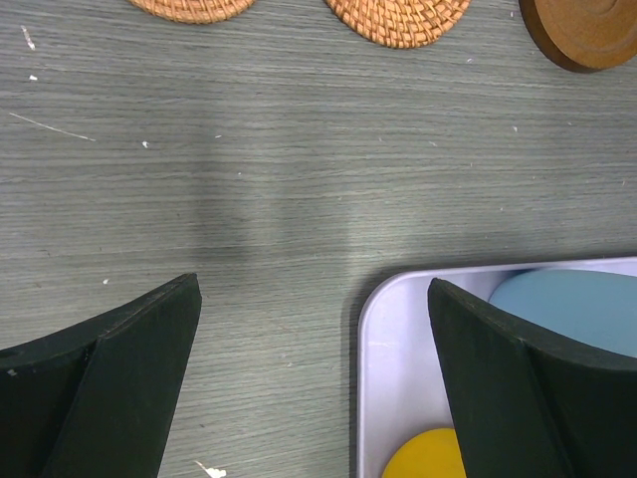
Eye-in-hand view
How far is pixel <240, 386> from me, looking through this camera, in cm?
22.2 cm

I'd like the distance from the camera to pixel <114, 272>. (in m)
0.199 m

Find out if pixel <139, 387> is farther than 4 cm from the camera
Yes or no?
yes

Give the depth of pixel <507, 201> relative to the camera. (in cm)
25.6 cm

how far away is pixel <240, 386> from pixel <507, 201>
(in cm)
20.4 cm

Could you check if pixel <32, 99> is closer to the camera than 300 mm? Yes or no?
yes

